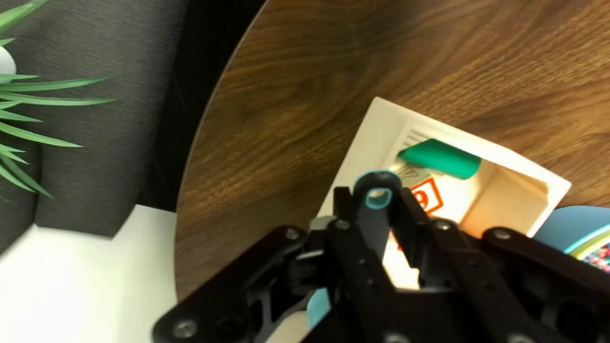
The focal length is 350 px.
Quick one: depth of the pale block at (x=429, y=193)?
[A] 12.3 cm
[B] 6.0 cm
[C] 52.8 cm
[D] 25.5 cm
D
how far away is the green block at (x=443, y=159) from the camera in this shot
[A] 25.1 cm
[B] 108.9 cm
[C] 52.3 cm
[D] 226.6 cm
A
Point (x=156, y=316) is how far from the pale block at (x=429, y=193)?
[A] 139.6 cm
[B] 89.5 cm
B
